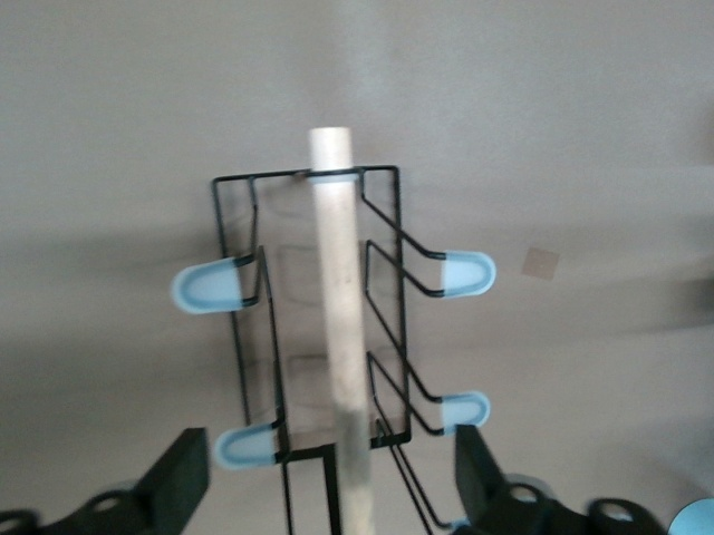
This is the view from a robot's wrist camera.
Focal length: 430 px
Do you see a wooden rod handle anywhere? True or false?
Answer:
True
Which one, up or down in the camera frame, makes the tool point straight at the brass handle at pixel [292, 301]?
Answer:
I'd need a view that shows the brass handle, and this one doesn't.
